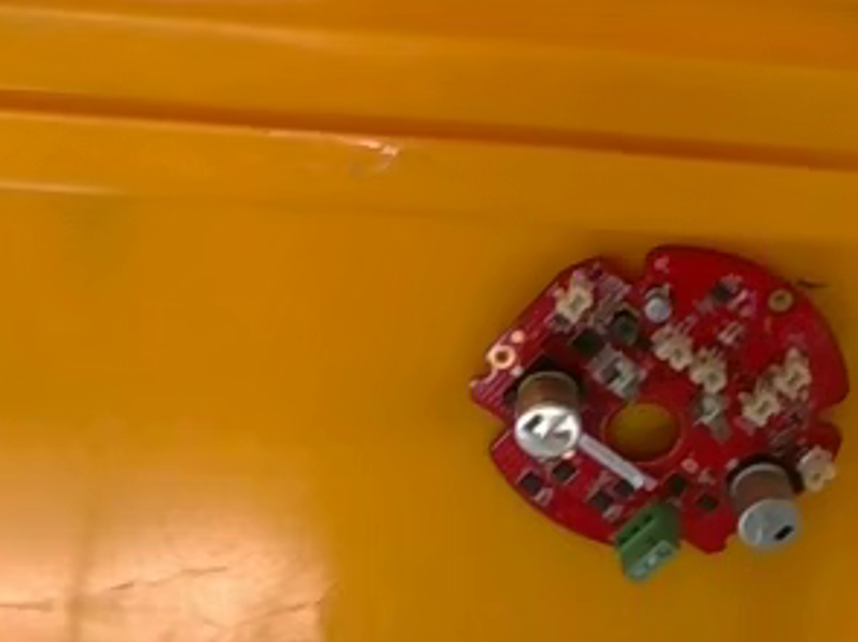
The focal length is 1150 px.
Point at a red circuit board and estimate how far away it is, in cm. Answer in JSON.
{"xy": [737, 361], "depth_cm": 28.3}
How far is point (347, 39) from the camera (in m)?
0.201
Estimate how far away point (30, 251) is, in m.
0.270
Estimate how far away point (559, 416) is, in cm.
27.1
